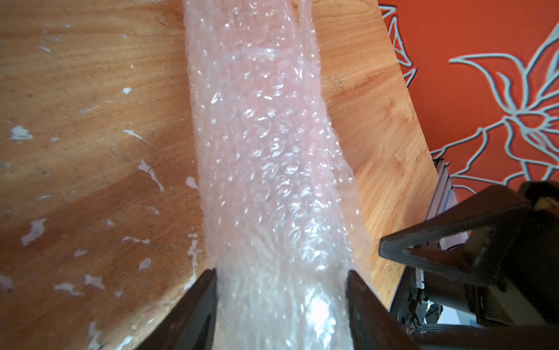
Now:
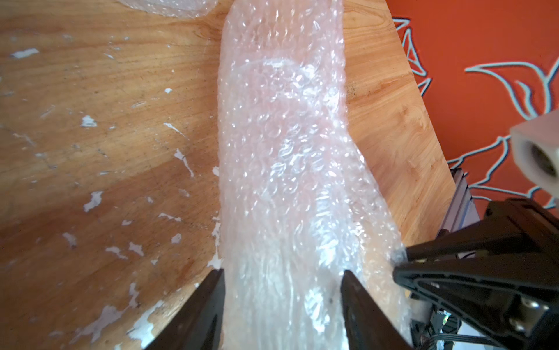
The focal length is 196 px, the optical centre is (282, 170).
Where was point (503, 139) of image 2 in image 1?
[483, 130]
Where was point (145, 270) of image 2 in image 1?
[108, 305]
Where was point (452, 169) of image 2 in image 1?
[434, 159]
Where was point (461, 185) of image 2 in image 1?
[443, 174]
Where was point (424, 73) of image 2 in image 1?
[409, 63]
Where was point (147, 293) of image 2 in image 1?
[111, 331]
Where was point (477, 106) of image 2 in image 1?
[460, 98]
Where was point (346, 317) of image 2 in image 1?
on the gripper
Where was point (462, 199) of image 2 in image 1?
[444, 188]
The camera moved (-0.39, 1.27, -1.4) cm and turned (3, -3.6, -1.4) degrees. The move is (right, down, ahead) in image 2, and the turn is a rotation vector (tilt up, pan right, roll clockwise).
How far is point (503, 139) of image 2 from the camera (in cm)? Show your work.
In image 1: (483, 130)
Lens distortion: small
Corrected for the turn = (483, 130) rotated by (-3, 3.6, 1.4) degrees = (509, 144)
Parallax in x = 509 - 503 = 6 px, too small to triangulate
Estimated depth ≈ 42.4 cm
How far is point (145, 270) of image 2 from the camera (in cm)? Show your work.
In image 1: (108, 305)
Lens distortion: small, but non-square pixels can throw off triangulation
Estimated depth ≈ 11.9 cm
